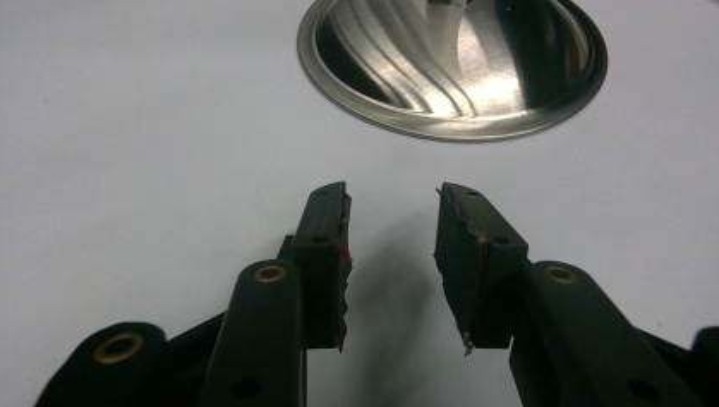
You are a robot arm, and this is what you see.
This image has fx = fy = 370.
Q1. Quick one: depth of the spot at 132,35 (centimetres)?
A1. Around 19.2 cm.

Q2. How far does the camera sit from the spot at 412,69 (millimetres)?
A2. It's 159 mm away.

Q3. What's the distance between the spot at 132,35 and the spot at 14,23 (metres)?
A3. 0.070 m

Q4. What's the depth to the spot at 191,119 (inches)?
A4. The depth is 6.1 in.

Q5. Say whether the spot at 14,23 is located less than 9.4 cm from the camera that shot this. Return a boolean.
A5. False

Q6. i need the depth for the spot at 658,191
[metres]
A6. 0.130 m, roughly.

